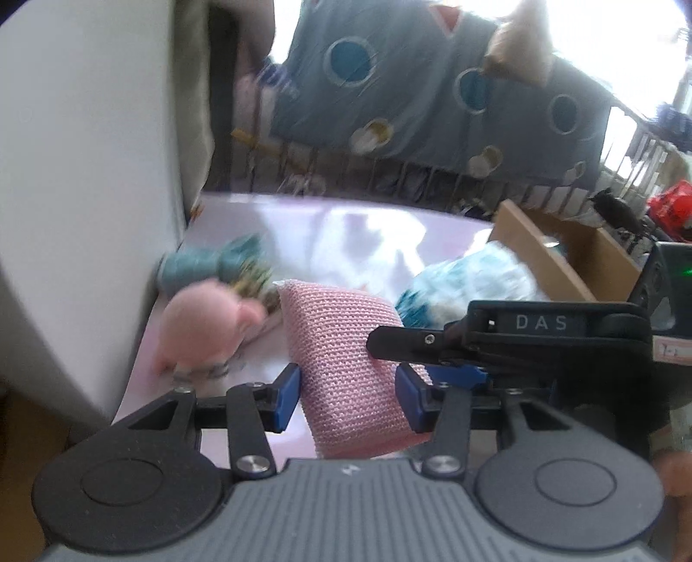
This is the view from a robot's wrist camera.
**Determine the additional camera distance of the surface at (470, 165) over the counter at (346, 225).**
roughly 0.854m

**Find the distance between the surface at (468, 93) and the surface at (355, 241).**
roughly 1.157m

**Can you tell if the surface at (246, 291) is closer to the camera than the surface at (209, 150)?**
yes

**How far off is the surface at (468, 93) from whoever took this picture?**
roughly 1.175m

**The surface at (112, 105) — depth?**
roughly 0.205m

